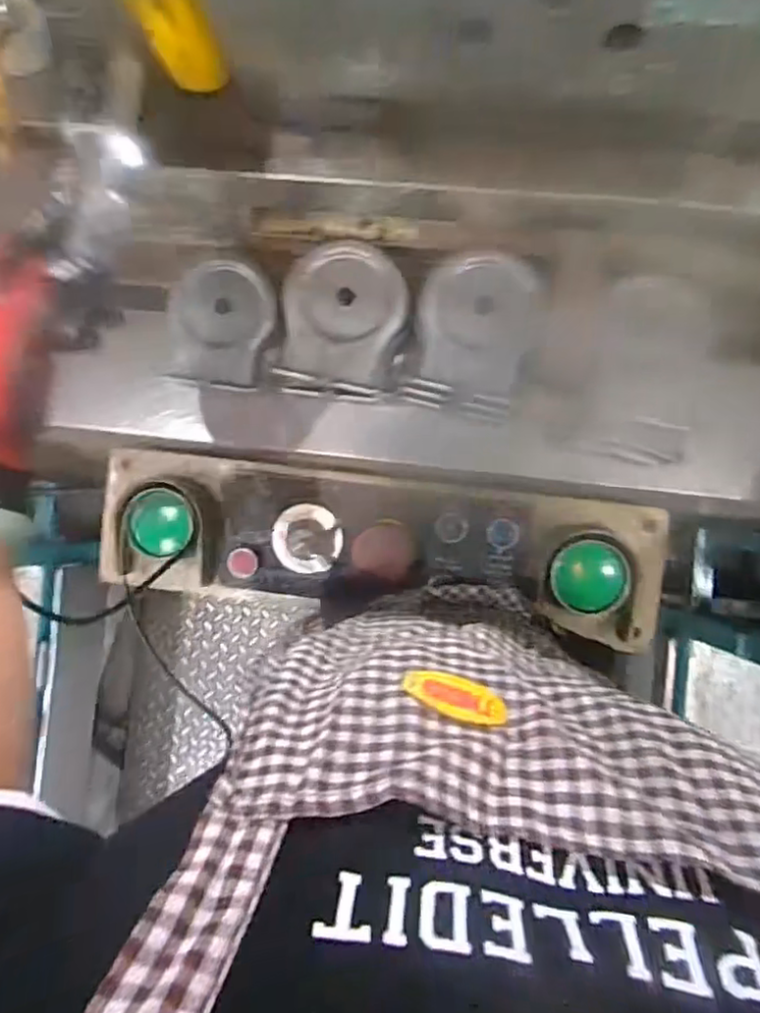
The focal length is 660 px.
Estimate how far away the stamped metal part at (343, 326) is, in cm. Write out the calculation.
Edge pixels: (343, 240), (343, 390)
Actual size ≈ 12.9 cm
Apparent size = 390 - 240 = 150 px
Distance = focal length * actual size / apparent size = 660 * 12.9 / 150 = 56.8 cm
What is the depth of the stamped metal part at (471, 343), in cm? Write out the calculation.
Edge pixels: (489, 251), (460, 409)
Actual size ≈ 13.5 cm
Apparent size = sqrt((489 - 460)^2 + (409 - 251)^2) = 161 px
Distance = focal length * actual size / apparent size = 660 * 13.5 / 161 = 55.3 cm
